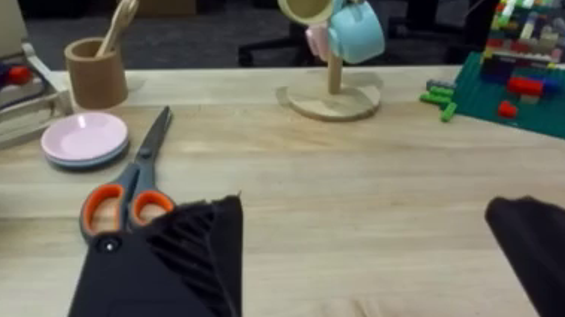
The distance from the camera to point (464, 168) is 0.507 meters.
Given point (145, 2) and point (421, 226), the farther one from the lens is point (145, 2).
Checking point (240, 93) against point (297, 60), the one with less depth is point (240, 93).
Point (447, 305) appears at a camera distance of 0.376 meters.
The actual distance between point (297, 60) and point (464, 168) is close to 2.121 meters.
Point (467, 171) and point (447, 305) sit about 0.164 meters from each other.
Point (467, 171) has a depth from the camera of 0.503 meters.
